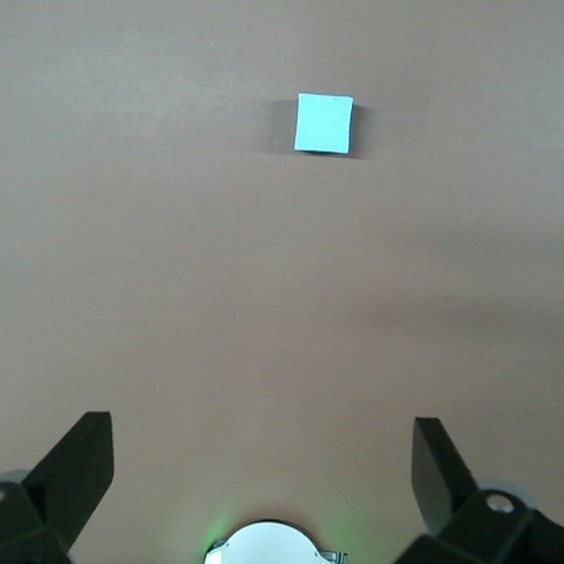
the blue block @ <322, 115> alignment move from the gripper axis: Right: 3.8 cm; up: 17.5 cm
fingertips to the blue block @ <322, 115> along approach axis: 39.8 cm
